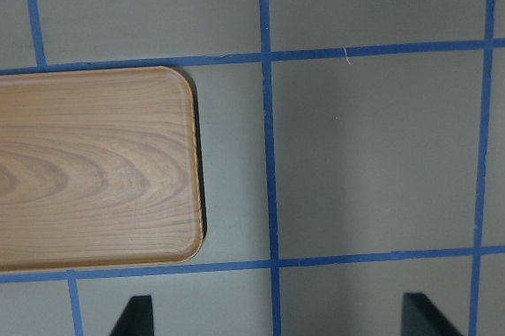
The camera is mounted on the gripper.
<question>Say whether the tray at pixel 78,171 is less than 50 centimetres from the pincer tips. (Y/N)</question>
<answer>Y</answer>
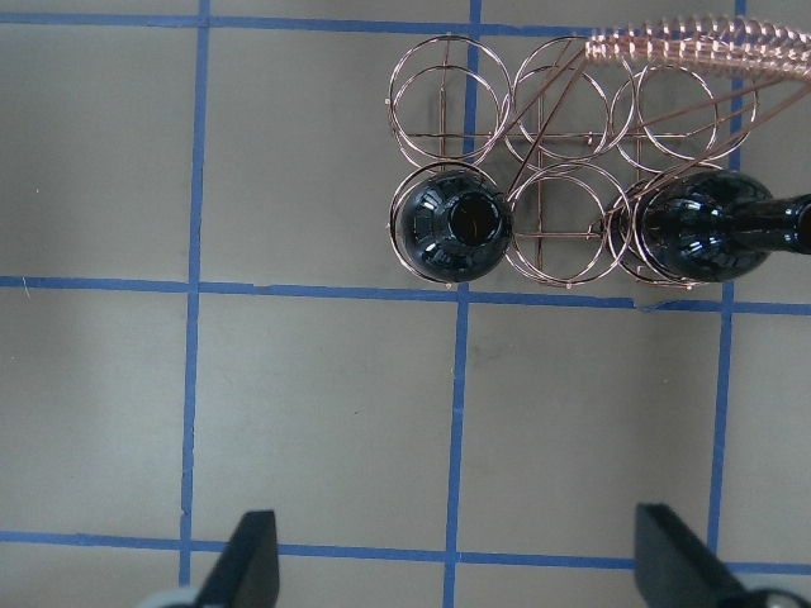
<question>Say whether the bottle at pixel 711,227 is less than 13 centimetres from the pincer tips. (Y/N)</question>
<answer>N</answer>
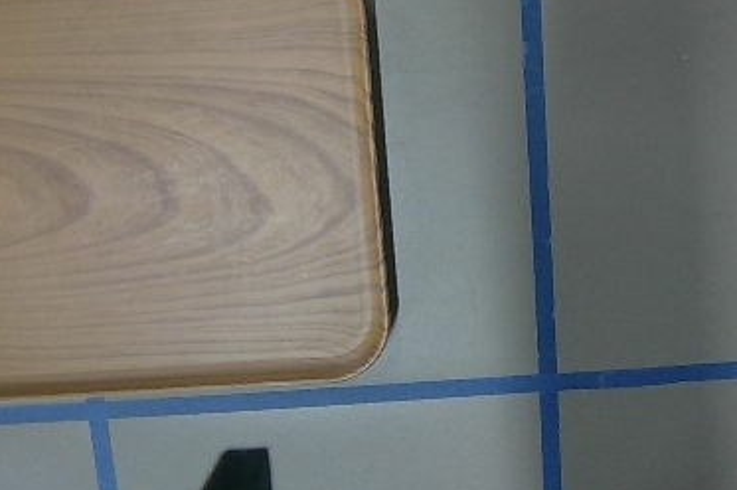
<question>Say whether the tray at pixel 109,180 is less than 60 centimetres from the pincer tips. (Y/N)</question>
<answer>Y</answer>
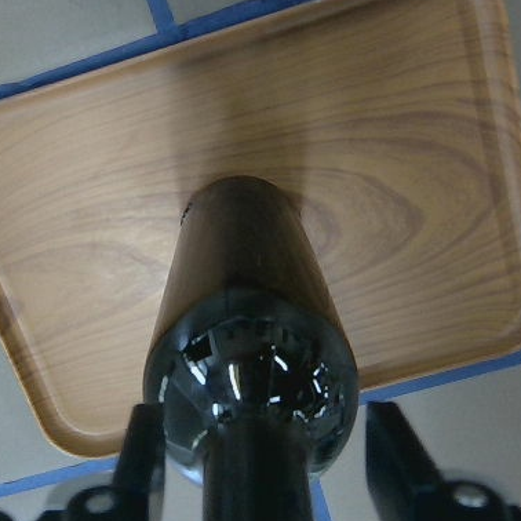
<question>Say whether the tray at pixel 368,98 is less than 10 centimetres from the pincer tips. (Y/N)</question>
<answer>N</answer>
